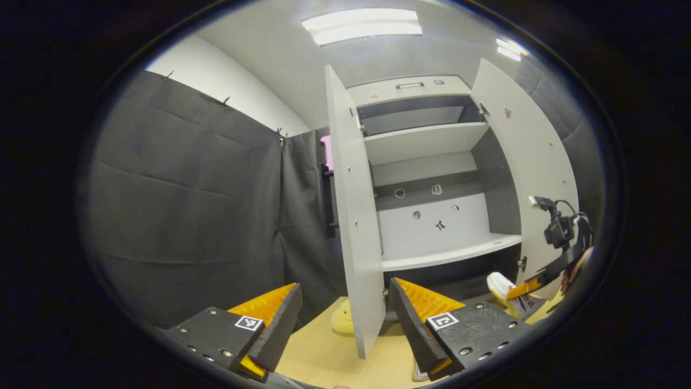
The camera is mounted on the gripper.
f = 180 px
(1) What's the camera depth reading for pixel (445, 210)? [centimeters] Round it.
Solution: roughly 69 cm
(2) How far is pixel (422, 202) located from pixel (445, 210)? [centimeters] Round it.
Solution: roughly 12 cm
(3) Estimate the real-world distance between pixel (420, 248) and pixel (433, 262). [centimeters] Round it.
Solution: roughly 29 cm
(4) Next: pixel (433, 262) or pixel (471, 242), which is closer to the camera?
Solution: pixel (433, 262)
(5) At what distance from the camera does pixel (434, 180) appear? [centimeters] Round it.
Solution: roughly 73 cm
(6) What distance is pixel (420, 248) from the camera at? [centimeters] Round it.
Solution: roughly 69 cm
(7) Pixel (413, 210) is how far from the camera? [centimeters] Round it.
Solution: roughly 74 cm
